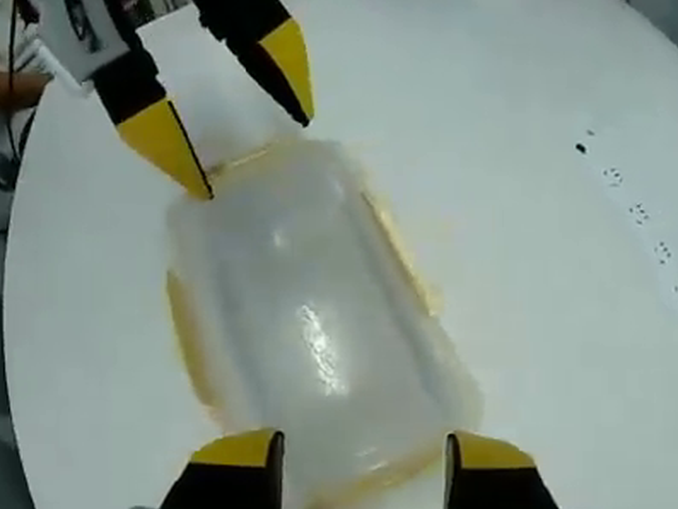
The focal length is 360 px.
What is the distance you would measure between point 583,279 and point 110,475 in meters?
0.378

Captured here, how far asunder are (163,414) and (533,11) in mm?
655

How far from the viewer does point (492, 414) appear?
193 millimetres

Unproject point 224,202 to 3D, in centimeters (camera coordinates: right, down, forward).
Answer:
(-8.9, -4.0, 26.7)

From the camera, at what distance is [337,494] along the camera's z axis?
180 mm

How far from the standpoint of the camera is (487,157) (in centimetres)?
27.1

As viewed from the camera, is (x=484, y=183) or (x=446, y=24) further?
(x=446, y=24)

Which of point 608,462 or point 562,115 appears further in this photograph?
point 562,115

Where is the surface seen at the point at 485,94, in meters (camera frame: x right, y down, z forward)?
(0.141, -0.157, 0.305)

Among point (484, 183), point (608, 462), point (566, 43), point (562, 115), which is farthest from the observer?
point (566, 43)

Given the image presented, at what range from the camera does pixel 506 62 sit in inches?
12.97

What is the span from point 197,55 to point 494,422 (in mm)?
470

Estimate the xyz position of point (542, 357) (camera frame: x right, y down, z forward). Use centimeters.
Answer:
(13.4, 6.9, 20.4)

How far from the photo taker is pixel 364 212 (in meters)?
0.256

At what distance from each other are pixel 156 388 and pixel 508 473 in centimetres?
22.1

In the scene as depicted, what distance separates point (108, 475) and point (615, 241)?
1.426 ft

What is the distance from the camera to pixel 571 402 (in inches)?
7.45

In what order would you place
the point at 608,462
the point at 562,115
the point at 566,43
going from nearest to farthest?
1. the point at 608,462
2. the point at 562,115
3. the point at 566,43

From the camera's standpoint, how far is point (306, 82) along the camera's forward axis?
147 mm

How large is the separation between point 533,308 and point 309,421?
0.165 metres

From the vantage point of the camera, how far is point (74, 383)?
0.212m

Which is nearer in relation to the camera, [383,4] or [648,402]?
[648,402]

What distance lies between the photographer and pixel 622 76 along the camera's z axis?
1.084ft
